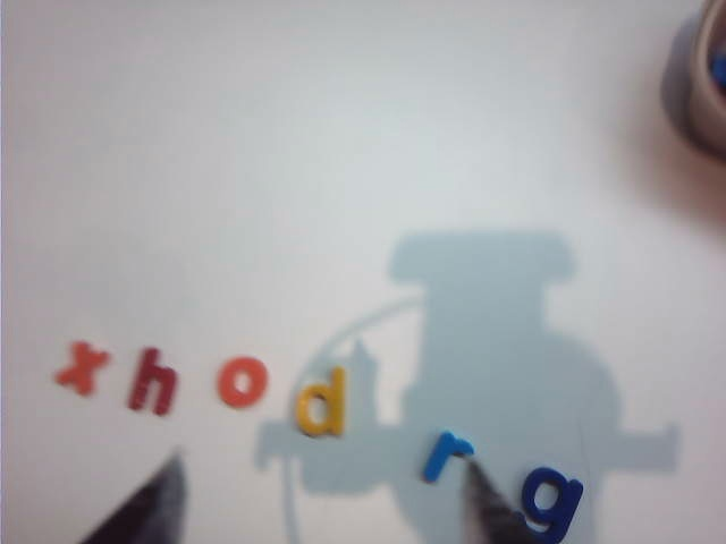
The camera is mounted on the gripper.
**Question:** Along the viewing direction, how far away is point (270, 508)?
**Answer:** Approximately 24.6 centimeters.

**Question:** Work out how far point (17, 144) is from the camera's viewpoint.
**Answer:** Approximately 31.0 centimeters.

**Question:** Please report the distance between the lens and point (369, 358).
**Answer:** Approximately 25.6 centimeters.

**Question:** Measure how far point (455, 393) and point (598, 81) are from each other.
**Answer:** Approximately 18.1 centimeters.

**Question:** Identify the one closer to the camera: point (298, 435) or point (132, 16).
**Answer:** Point (298, 435).

